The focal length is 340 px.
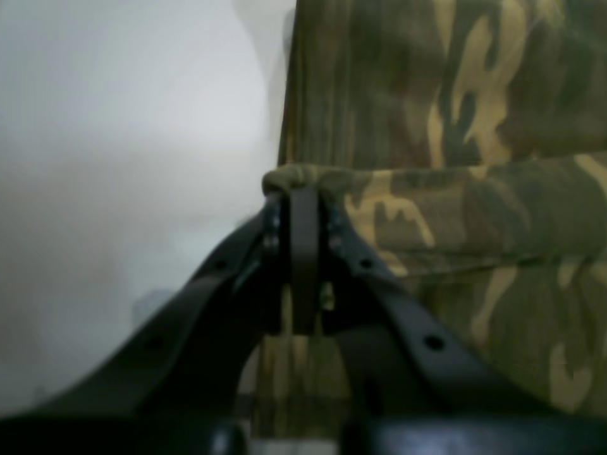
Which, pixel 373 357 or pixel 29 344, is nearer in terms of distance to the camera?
pixel 373 357

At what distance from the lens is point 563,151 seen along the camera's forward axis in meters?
0.165

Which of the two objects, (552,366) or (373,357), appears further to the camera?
(552,366)

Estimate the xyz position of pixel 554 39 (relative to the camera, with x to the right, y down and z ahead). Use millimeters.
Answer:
(117, -88, 161)

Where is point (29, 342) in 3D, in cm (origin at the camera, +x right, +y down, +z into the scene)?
(-14.7, 6.2, 17.9)

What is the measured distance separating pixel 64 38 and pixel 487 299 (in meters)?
0.240

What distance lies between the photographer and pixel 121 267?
0.172 meters

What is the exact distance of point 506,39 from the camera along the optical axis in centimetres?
16.1

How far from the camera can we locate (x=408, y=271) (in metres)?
0.142

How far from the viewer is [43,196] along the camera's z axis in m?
0.176

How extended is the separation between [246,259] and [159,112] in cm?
11.7

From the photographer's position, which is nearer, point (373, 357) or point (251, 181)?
point (373, 357)

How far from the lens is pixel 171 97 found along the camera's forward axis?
0.548 feet

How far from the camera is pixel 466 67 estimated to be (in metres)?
0.158

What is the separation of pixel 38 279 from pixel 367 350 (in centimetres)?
18.4

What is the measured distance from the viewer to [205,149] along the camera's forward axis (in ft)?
0.544

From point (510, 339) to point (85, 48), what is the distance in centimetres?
24.5

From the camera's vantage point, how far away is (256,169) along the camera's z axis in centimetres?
16.3

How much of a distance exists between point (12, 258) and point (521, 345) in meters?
0.254

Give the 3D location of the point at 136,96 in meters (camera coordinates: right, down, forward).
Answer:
(-0.083, -0.065, 0.169)

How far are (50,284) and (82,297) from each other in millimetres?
20
